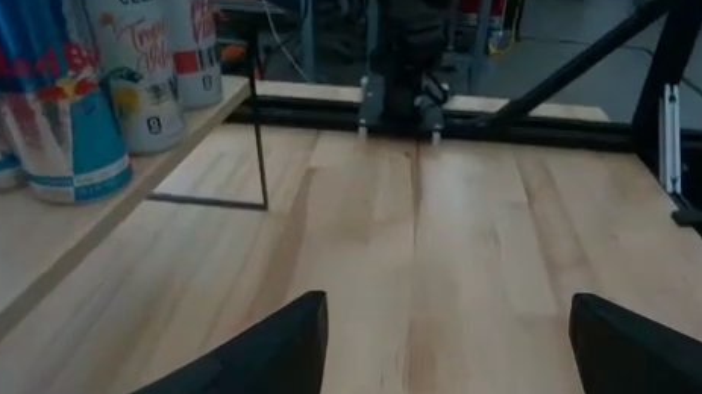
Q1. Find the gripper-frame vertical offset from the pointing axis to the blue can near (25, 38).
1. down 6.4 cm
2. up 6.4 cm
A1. 2. up 6.4 cm

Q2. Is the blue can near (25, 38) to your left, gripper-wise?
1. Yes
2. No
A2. 1. Yes

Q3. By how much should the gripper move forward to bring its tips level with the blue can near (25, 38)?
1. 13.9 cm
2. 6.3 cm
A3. 1. 13.9 cm

